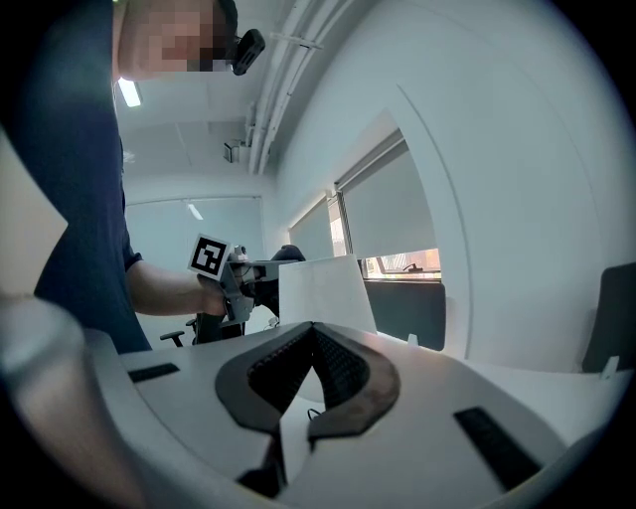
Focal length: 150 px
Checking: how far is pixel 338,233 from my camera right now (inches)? 51.8 in.
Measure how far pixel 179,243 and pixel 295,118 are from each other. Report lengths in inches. 95.9 in.
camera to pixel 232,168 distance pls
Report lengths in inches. 86.3 in.
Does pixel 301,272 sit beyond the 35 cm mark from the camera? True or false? False.
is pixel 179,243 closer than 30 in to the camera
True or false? False.
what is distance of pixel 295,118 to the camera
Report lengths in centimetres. 149.5 cm.
